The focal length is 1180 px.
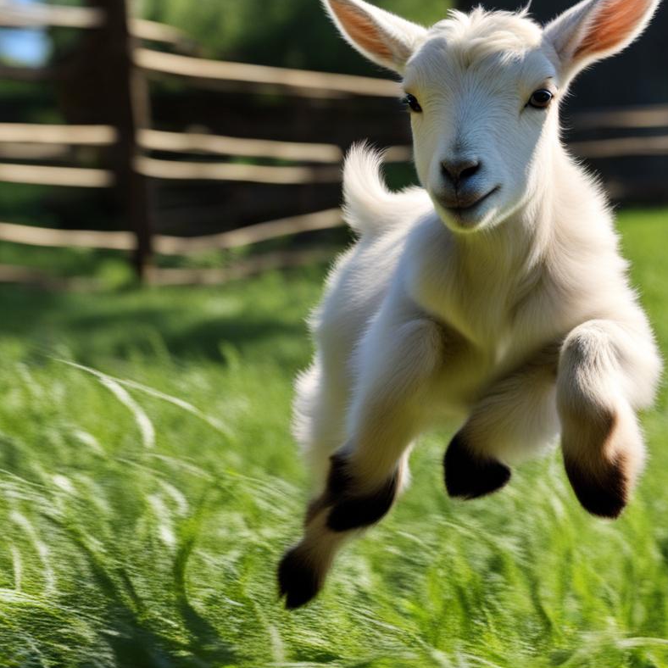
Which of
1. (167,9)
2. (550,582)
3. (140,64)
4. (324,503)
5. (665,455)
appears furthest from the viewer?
(167,9)

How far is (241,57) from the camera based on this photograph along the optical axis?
33.0 meters

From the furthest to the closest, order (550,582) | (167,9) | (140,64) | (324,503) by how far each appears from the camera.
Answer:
(167,9), (140,64), (550,582), (324,503)

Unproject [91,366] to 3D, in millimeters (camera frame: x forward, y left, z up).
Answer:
(6728, 1370, -185)

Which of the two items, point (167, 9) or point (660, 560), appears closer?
point (660, 560)

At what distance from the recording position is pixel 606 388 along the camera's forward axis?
267cm

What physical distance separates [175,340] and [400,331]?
606 cm

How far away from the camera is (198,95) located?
79.4ft

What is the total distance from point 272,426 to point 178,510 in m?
2.08

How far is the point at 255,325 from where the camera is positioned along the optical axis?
30.4 ft

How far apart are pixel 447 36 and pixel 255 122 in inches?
857

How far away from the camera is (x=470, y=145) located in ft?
9.14

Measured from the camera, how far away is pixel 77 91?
19.0m

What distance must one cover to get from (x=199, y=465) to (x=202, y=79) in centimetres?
878

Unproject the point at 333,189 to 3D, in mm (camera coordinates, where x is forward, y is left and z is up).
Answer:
(17301, 6, 2119)

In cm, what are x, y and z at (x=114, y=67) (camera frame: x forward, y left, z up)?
(1116, 207, 251)

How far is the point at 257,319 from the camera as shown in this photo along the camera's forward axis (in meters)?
9.50

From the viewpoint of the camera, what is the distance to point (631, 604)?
357 centimetres

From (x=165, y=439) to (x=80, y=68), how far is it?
11.7 meters

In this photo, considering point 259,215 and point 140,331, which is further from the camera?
point 259,215

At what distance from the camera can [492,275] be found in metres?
3.07

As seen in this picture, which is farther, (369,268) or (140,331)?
(140,331)

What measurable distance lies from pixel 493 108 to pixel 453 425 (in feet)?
3.23
